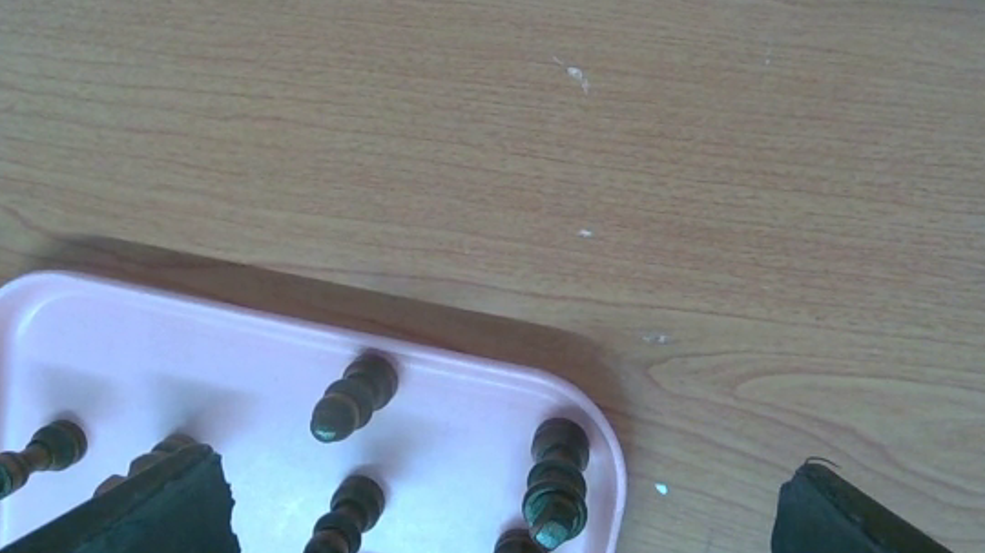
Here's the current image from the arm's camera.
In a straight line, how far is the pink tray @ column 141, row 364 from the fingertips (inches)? 7.4
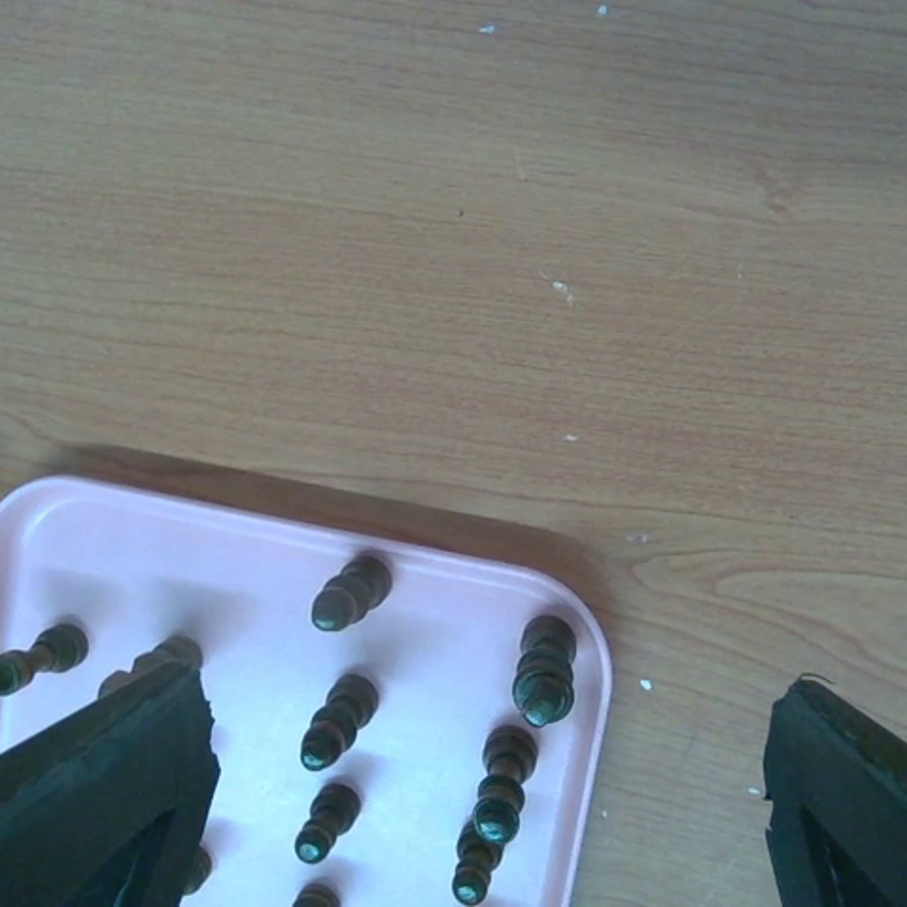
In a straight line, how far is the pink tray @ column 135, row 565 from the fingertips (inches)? 8.1
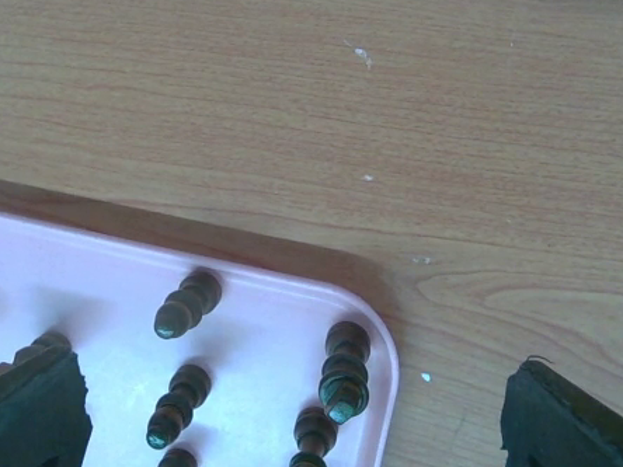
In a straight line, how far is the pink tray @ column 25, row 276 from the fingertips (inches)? 7.3
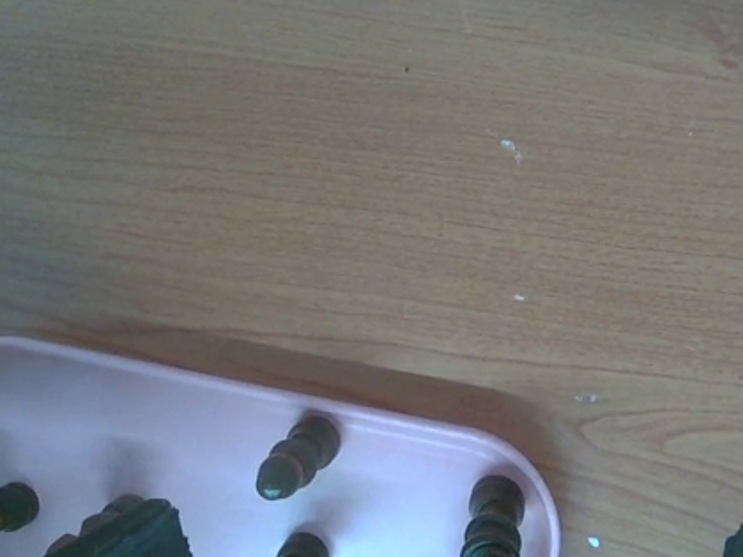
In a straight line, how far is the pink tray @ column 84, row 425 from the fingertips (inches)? 7.7
